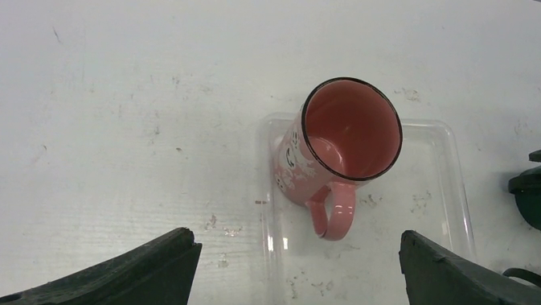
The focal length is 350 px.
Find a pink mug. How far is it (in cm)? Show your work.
Pixel: (342, 141)
Edge pixels: (300, 204), (377, 90)
Size in the image = sqrt((377 - 300)**2 + (204 - 90)**2) = 138 px
Actual size ~ 13.3 cm
Depth = focal length * actual size / size in the image = 350 * 13.3 / 138 = 33.7 cm
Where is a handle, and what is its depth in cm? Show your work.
Pixel: (332, 227)
Edge pixels: (325, 238), (333, 182)
Size in the image = sqrt((333 - 325)**2 + (238 - 182)**2) = 57 px
Actual size ~ 4.5 cm
Depth = focal length * actual size / size in the image = 350 * 4.5 / 57 = 27.6 cm
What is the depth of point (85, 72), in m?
0.338
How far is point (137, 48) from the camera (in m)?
0.359
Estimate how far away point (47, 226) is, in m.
0.300
